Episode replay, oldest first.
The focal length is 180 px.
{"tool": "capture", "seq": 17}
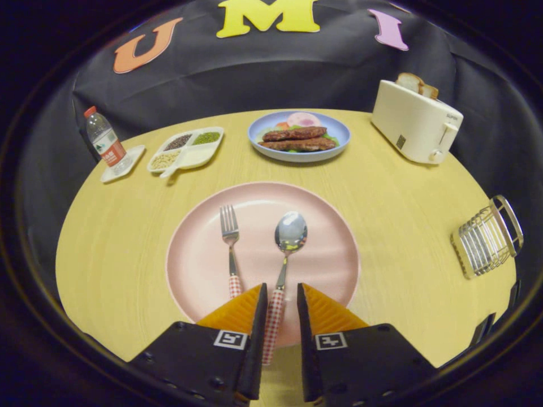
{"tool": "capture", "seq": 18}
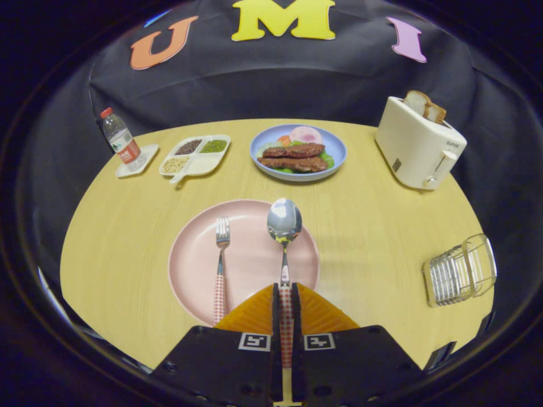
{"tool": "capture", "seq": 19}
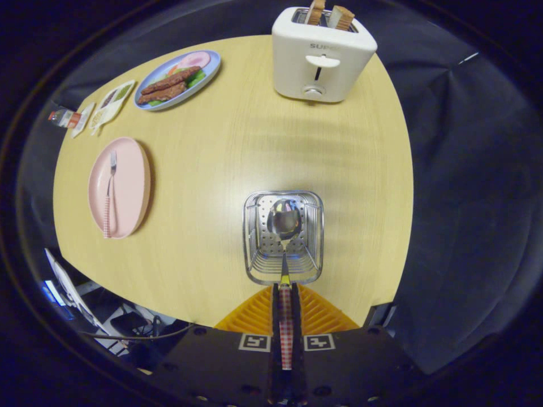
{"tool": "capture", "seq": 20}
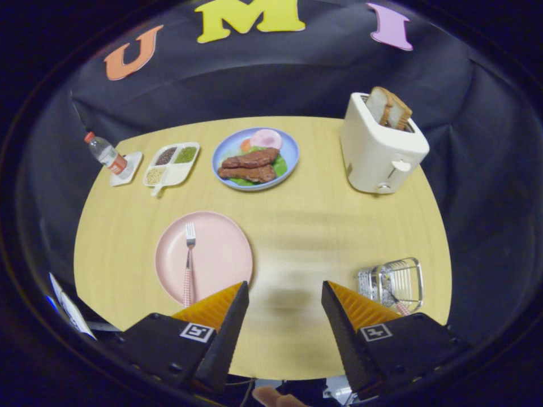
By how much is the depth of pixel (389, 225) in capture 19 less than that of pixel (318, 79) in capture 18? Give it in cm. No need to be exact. 20 cm
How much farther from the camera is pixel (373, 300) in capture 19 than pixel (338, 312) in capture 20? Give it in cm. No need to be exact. 16 cm
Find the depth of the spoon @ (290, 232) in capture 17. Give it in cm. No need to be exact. About 21 cm
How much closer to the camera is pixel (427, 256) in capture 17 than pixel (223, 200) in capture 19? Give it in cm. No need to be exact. 11 cm
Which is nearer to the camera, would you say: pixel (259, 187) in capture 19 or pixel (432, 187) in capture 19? Pixel (259, 187) in capture 19
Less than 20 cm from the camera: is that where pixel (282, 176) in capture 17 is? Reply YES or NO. NO
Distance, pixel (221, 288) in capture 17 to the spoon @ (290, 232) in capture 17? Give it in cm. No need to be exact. About 11 cm
